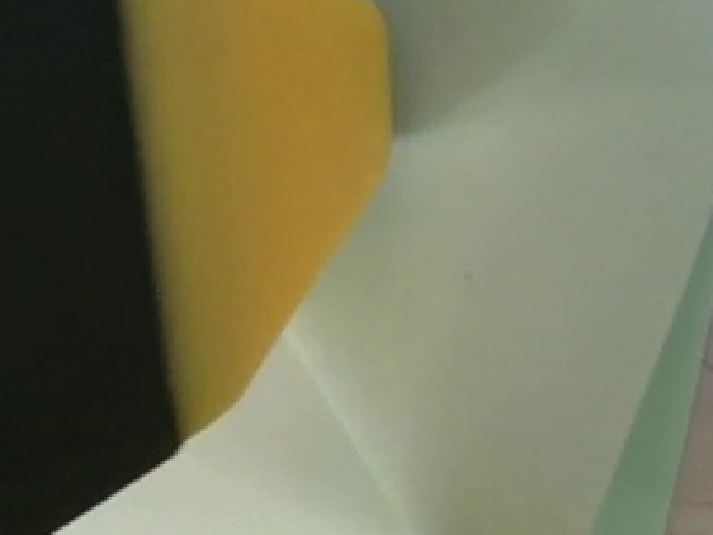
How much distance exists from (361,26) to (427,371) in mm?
37

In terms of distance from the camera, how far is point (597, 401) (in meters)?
0.096

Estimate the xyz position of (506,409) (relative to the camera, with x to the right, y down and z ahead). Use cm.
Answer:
(1.5, 1.4, 10.1)

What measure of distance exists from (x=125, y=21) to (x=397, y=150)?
4.4 centimetres

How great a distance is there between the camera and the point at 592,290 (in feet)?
0.303

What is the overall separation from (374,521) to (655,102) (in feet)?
0.186

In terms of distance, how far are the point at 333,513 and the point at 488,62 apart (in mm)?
56

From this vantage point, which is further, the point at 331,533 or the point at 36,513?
the point at 331,533

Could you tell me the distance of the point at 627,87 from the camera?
8.6 cm

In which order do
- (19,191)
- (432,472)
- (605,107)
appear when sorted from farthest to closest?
1. (432,472)
2. (605,107)
3. (19,191)

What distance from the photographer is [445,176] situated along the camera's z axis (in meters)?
0.096

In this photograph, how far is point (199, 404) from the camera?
2.61 inches

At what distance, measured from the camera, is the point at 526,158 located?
0.092m

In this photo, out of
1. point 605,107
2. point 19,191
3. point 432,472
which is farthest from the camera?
point 432,472

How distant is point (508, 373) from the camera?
0.326ft

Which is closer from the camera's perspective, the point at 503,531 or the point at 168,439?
the point at 168,439

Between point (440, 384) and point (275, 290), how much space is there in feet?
0.120

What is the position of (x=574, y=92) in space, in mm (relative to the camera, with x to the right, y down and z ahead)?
(19, -15, 88)

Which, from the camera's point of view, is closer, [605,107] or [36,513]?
[36,513]

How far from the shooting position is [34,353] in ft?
0.195

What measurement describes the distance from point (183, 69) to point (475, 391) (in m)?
0.053

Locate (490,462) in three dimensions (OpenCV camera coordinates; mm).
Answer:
(14, 20, 104)

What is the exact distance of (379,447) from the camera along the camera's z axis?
110 mm
